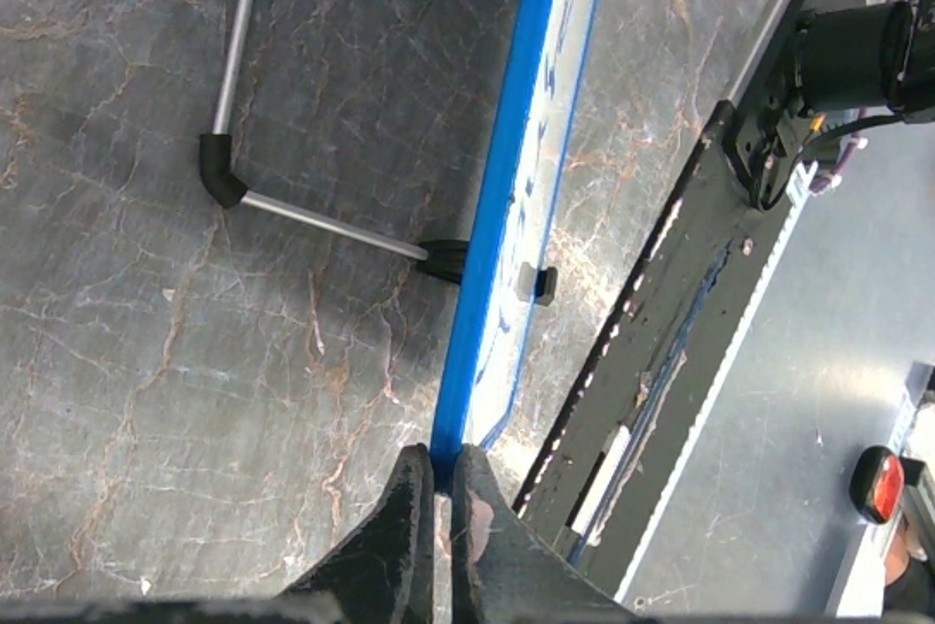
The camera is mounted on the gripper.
Input: The blue-edged white whiteboard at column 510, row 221 sits on which side of the fingers, left or right?
Output: right
Input: How far should I advance the hand so its fingertips are level with the blue-edged white whiteboard, in mm? Leave out the unit.
Output: 27
